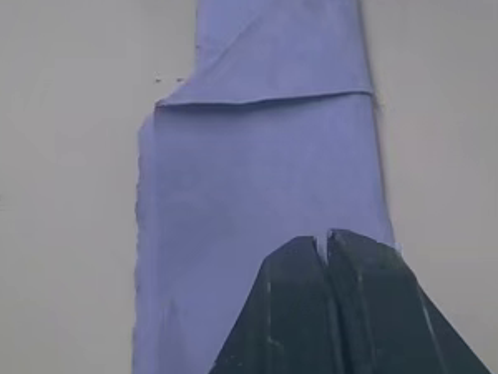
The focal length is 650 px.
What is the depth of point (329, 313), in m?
0.07
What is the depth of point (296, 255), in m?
0.09
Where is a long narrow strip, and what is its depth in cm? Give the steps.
Location: (263, 172)
Edges: (137, 221), (391, 229)
Size in the image = √((391 − 137)² + (229 − 221)²) = 254 px
Physical size ≈ 4.3 cm
Depth = focal length × physical size / size in the image = 650 × 4.3 / 254 = 11.0 cm
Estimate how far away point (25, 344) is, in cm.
10.3
